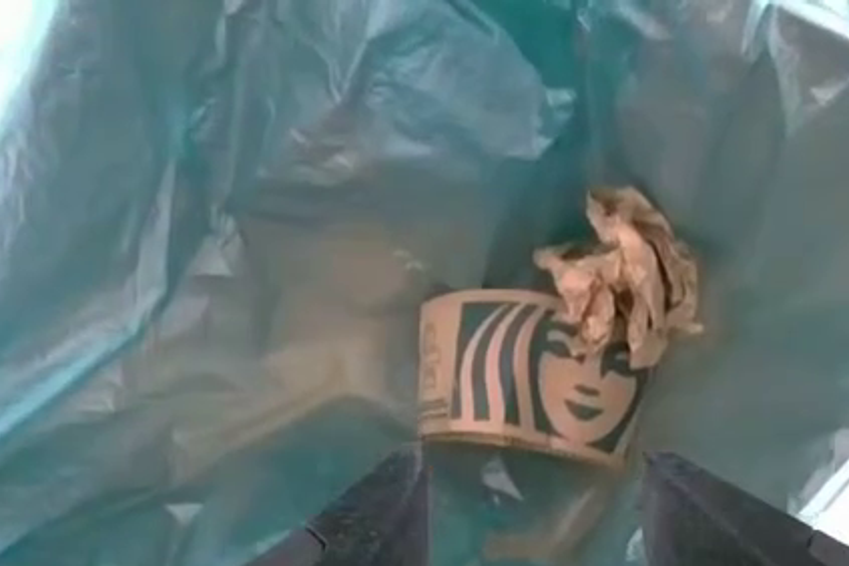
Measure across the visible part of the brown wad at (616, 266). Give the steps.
Actual size: about 6.7 cm
Edges: (588, 197), (656, 362)
Size in pixels = sqrt((656 - 588)^2 + (362 - 197)^2) = 178 px
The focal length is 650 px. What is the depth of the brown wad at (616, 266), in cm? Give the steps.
Depth = focal length * actual size / size in pixels = 650 * 6.7 / 178 = 24.5 cm
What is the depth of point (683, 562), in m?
0.09
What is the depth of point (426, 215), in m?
0.22
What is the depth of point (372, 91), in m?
0.17
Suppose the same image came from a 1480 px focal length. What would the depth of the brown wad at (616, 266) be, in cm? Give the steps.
Depth = focal length * actual size / size in pixels = 1480 * 6.7 / 178 = 55.7 cm
